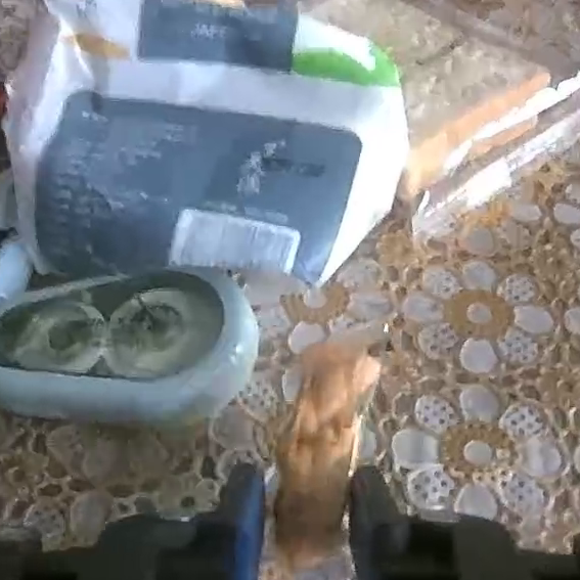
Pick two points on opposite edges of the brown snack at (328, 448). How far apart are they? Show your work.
Actual span ≈ 1.4 cm
Edge pixels: (283, 438), (355, 454)
Span in pixels = sqrt((355 - 283)^2 + (454 - 438)^2) = 74 px
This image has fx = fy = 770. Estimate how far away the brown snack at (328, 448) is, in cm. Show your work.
Depth = focal length * actual span / span in pixels = 770 * 1.4 / 74 = 14.6 cm
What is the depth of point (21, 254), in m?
0.211
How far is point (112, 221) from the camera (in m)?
0.203
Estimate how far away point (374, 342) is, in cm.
21.5
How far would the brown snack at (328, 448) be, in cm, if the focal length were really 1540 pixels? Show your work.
Depth = focal length * actual span / span in pixels = 1540 * 1.4 / 74 = 29.1 cm
